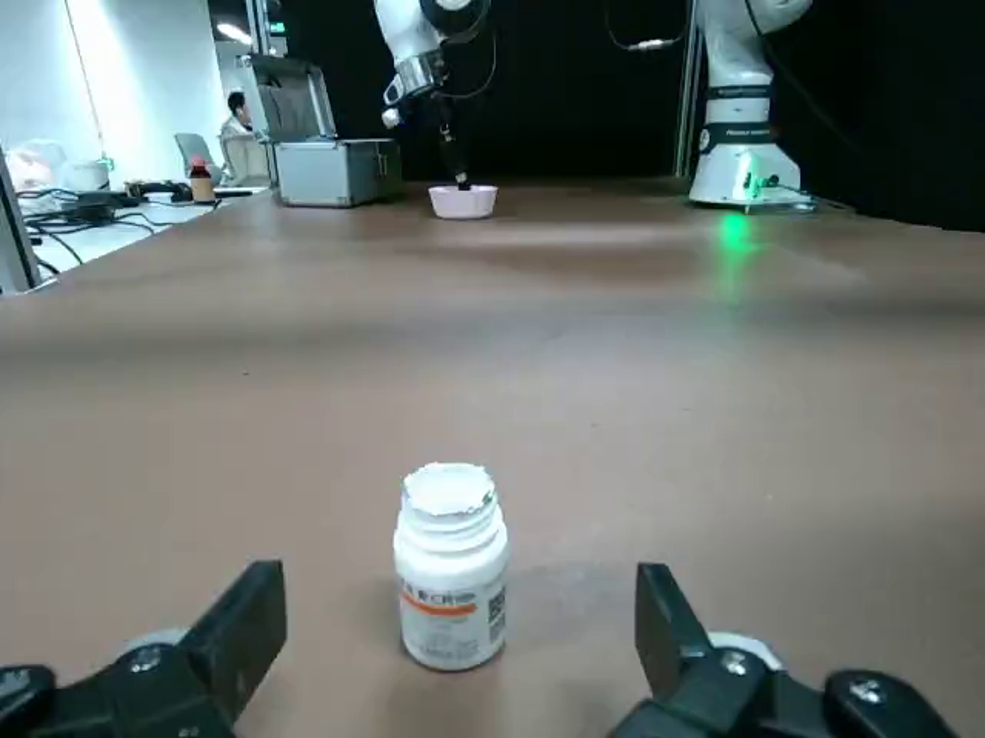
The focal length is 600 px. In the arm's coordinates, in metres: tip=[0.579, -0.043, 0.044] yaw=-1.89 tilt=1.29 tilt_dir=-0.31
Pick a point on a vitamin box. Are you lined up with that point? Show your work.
Vitamin box: pixel (450, 569)
Where the gripper would land if it went straight down: (472, 688)
Offset right in the image ≈ -0.004 m
Offset up in the image ≈ 0.006 m
Image right, in the arm's axes = (cos(yaw), sin(yaw)) = (cos(-1.89), sin(-1.89)) = (-0.314, -0.949)
Image up, in the arm's axes = (-sin(yaw), cos(yaw)) = (0.949, -0.314)
Move = offset right × image right + offset up × image up = -0.004 × (-0.314, -0.949) + 0.006 × (0.949, -0.314) = (0.007, 0.002) m
New position = tip + move = (0.579, -0.043) + (0.007, 0.002) = (0.586, -0.041) m
Length of the move = √(0.007² + 0.002²) = 0.007 m
Lined up (within 0.02 m)? 0.007 < 0.02, so yes
